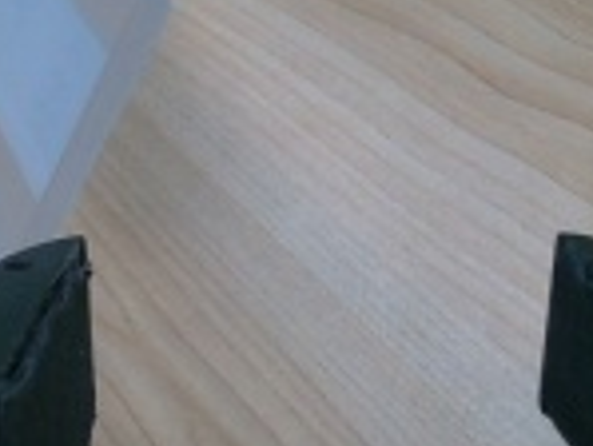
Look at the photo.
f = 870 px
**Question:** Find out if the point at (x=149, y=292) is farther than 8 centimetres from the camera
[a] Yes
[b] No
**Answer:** a

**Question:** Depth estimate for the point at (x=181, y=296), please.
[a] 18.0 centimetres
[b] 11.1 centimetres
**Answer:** a

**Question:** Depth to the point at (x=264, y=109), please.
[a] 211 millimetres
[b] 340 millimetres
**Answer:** a

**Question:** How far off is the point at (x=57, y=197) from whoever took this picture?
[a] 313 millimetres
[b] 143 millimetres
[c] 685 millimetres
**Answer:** b

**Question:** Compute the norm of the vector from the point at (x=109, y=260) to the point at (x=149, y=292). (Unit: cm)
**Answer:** 1.2 centimetres

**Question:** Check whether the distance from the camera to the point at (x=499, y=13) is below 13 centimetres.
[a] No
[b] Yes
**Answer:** a

